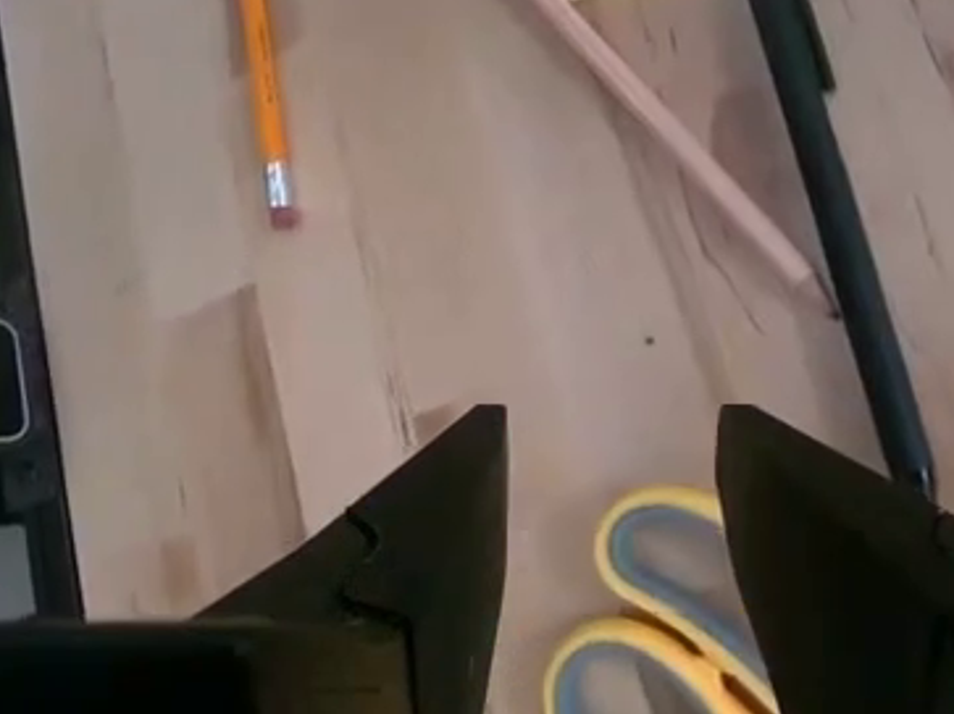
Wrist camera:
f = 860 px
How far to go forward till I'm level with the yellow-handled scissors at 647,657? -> approx. 6.7 centimetres
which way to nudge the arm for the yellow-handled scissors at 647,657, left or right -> right
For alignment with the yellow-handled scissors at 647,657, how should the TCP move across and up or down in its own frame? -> 1.5 centimetres right; 10.1 centimetres down
